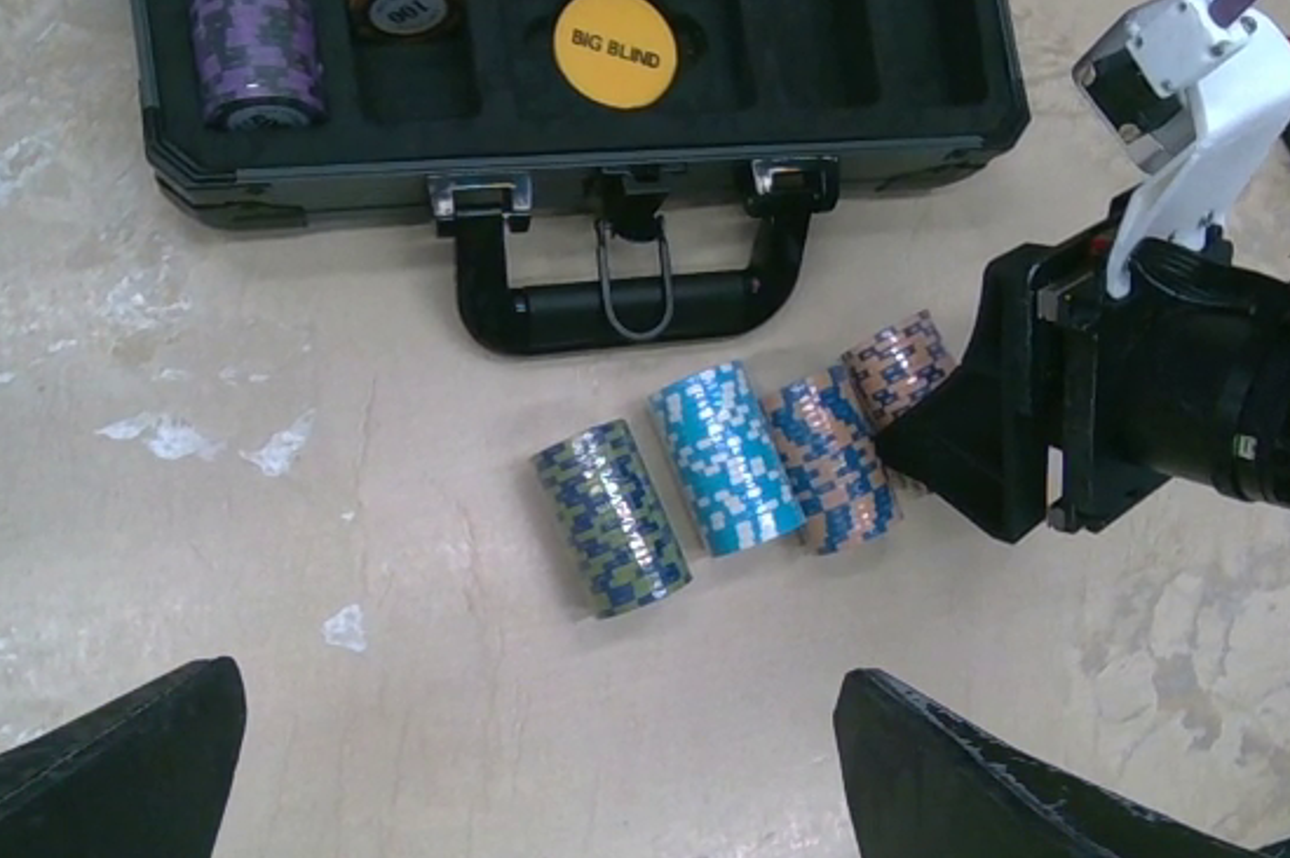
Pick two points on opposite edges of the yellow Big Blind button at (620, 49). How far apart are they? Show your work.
Real size ≈ 4.7 cm
Edges: (557, 49), (676, 49)
Size in the image = 676 - 557 = 119 px
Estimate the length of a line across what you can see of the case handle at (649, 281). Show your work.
Real size ≈ 5.7 cm
Edges: (637, 191), (658, 344)
Size in the image = √((658 - 637)² + (344 - 191)²) = 154 px
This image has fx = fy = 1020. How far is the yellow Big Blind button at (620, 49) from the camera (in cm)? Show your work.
Depth = focal length × real size / size in the image = 1020 × 4.7 / 119 = 40.3 cm
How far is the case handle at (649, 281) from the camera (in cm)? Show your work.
Depth = focal length × real size / size in the image = 1020 × 5.7 / 154 = 37.8 cm
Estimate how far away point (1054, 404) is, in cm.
32.7
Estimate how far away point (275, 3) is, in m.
0.319
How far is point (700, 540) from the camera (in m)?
0.410
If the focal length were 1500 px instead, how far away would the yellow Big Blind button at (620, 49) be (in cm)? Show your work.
Depth = focal length × real size / size in the image = 1500 × 4.7 / 119 = 59.2 cm
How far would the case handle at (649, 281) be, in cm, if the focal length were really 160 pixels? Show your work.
Depth = focal length × real size / size in the image = 160 × 5.7 / 154 = 5.9 cm
